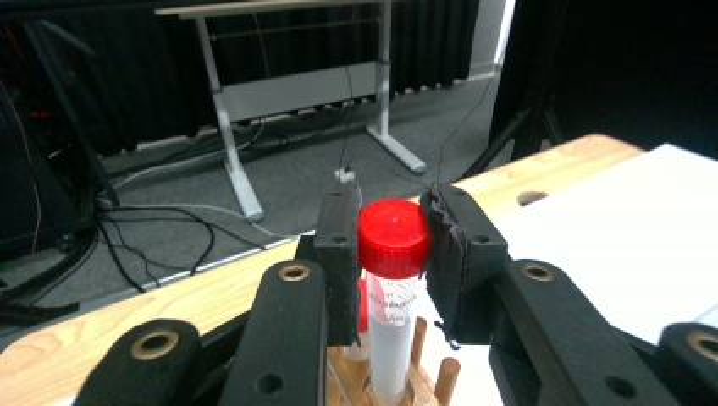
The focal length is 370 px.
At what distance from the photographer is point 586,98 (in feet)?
4.138

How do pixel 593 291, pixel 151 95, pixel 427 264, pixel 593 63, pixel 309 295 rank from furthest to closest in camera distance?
pixel 151 95, pixel 593 63, pixel 593 291, pixel 427 264, pixel 309 295

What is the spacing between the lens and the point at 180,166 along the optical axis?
1737 mm

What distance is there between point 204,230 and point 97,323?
1.099 metres

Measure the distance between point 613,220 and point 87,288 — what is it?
4.536 ft

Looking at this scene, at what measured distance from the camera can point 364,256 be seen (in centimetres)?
8.7

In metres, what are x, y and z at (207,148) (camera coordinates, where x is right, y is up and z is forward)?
(-0.757, 0.276, 1.848)

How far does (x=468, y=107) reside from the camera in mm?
2197

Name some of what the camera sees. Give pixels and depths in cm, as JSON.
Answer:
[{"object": "tube", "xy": [390, 325], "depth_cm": 10.8}]

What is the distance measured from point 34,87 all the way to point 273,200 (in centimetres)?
98.2

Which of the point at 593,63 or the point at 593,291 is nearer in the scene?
the point at 593,291

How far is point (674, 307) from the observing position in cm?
29.9

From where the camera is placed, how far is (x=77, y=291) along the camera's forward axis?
113.7cm

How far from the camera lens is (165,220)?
1410 mm

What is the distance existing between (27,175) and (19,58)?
0.607 m

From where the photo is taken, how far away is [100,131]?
1703mm

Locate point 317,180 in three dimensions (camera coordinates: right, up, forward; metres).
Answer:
(-0.174, 0.098, 1.605)

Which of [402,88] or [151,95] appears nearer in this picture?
[151,95]
